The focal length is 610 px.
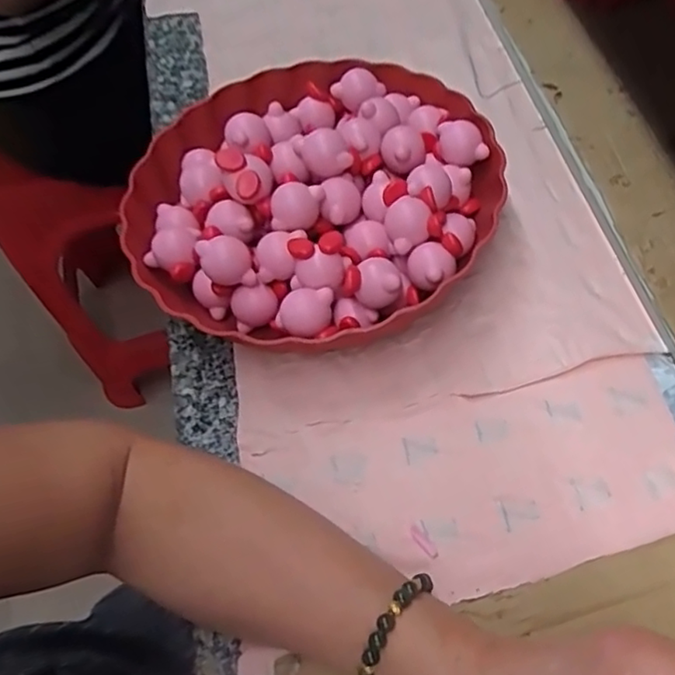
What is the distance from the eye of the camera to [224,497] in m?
0.300

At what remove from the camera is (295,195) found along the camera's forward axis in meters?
0.398

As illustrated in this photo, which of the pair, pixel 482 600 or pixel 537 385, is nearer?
pixel 482 600

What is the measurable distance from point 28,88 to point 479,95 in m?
0.567

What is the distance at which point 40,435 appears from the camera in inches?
11.95

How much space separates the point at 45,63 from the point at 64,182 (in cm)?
20.8

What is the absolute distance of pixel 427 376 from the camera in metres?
0.379

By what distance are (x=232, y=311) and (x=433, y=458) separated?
0.160 meters

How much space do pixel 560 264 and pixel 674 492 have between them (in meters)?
0.173

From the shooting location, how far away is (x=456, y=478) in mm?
338

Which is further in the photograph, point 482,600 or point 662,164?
point 662,164

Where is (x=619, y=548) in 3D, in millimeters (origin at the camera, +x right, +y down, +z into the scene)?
(149, 112, 296)

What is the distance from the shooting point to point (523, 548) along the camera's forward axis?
1.012 ft

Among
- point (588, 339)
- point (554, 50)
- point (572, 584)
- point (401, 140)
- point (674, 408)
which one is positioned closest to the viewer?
point (572, 584)

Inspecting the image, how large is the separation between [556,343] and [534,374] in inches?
1.09

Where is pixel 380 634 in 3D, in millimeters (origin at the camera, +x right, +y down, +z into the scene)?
(18, 127, 249)

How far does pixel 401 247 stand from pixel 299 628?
8.67 inches

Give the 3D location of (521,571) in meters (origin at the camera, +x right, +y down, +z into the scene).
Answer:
(0.097, 0.124, 0.301)

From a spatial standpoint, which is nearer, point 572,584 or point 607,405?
point 572,584

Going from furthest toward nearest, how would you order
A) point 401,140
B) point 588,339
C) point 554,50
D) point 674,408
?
point 554,50 → point 401,140 → point 588,339 → point 674,408

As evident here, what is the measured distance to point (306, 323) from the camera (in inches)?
14.73

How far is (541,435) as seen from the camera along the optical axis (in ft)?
1.125

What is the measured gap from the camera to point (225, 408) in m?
0.399
